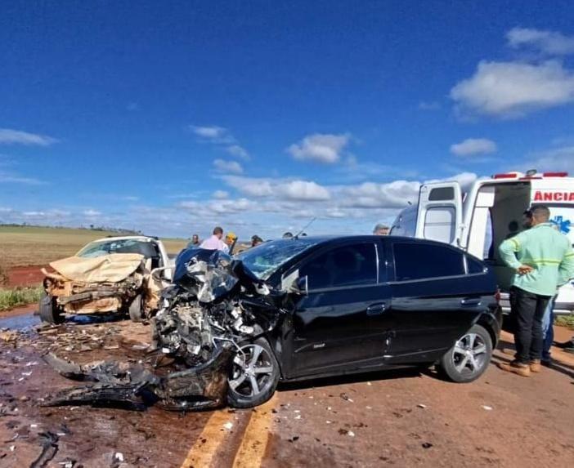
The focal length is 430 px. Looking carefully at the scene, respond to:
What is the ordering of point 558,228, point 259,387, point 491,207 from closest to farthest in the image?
point 259,387 < point 558,228 < point 491,207

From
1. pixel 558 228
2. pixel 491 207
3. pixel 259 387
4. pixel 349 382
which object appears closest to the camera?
pixel 259 387

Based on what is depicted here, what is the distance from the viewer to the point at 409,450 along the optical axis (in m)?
3.40

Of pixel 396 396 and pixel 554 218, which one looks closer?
pixel 396 396

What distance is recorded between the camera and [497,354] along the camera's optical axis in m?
6.61

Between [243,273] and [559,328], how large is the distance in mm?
8455

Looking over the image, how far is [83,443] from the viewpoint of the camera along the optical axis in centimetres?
319

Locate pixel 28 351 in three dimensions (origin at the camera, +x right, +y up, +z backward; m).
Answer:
(-3.55, -1.62, -5.87)

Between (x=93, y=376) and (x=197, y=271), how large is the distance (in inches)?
57.3

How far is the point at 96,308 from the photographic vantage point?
755 centimetres

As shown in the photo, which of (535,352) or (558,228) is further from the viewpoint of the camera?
(558,228)

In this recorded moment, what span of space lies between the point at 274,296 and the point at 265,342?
452mm

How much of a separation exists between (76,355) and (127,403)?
235 cm

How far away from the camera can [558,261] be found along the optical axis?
5520 millimetres

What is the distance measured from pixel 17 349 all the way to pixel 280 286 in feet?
13.7

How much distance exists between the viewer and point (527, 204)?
8.50 meters

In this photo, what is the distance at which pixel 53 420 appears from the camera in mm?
3537

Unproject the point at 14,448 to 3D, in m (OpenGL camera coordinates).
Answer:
(-1.94, -1.53, -3.04)

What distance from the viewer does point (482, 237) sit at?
8656 mm

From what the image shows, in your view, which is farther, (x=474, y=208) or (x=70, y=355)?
(x=474, y=208)

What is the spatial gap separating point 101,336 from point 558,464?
623 centimetres

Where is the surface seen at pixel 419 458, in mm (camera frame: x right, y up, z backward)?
(1014, -1726, -3283)

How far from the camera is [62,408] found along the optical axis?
12.3ft
